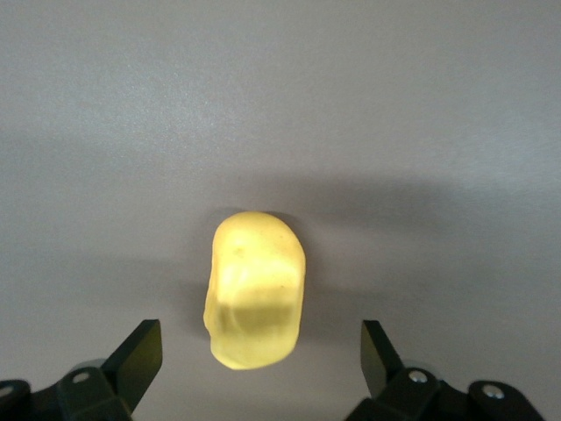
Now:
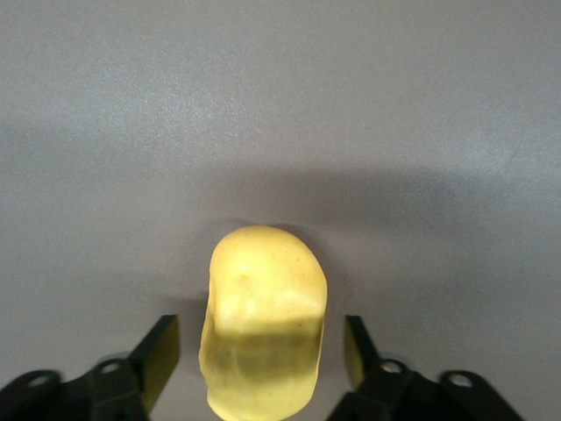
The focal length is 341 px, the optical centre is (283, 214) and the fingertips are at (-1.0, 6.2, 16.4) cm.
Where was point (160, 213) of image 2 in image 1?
[171, 203]
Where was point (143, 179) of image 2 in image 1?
[158, 175]
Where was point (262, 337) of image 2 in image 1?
[252, 297]
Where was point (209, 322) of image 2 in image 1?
[212, 286]
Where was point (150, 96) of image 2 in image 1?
[165, 108]
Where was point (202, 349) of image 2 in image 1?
[207, 307]
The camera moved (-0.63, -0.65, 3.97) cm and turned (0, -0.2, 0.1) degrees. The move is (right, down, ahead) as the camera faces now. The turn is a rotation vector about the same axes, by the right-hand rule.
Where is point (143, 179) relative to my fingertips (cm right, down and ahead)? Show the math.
Same point in image 1: (158, 175)
Lens distortion: small
With the camera's turn undone = (158, 175) rotated by (0, 0.2, -0.1) degrees = (159, 175)
Shift in x = 159 - 143 = 16 px
Pixels from centre = 159 - 283 = -124 px
Depth = (focal length * move right - pixels from centre * move ahead) / shift = (341 * (-0.63) - (-124) * 3.97) / 16 = (-214.83 - (-492.28)) / 16 = 277.45 / 16 = 17.3 cm
Right of the camera = (x - centre x) * depth / focal length = (143 - 283) * 17.3 / 341 = -7.1 cm
Down from the camera = (y - centre y) * depth / focal length = (179 - 214) * 17.3 / 341 = -1.8 cm
Offset = (right, down, depth) - fingertips = (-7.1, -1.8, 17.3) - (-1.0, 6.2, 16.4) = (-6.1, -8.0, 0.9) cm
Is that point where the fingertips would close? no
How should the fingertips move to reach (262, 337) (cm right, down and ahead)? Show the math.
Same point in image 1: (252, 297)
Lens distortion: small
With the camera's turn undone = (252, 297) rotated by (0, 0.2, -0.1) degrees = (253, 297)
Shift in y = 297 - 337 = -40 px
Pixels from centre = 297 - 214 = 83 px
Depth = (focal length * move down - pixels from centre * move ahead) / shift = (341 * (-0.65) - 83 * 3.97) / (-40) = (-221.65 - 329.51) / (-40) = -551.16 / (-40) = 13.8 cm
Right of the camera = (x - centre x) * depth / focal length = (262 - 283) * 13.8 / 341 = -0.8 cm
Down from the camera = (y - centre y) * depth / focal length = (337 - 214) * 13.8 / 341 = 5.0 cm
Offset = (right, down, depth) - fingertips = (-0.8, 5.0, 13.8) - (-1.0, 6.2, 16.4) = (0.2, -1.2, -2.6) cm
Is that point where the fingertips would close? maybe
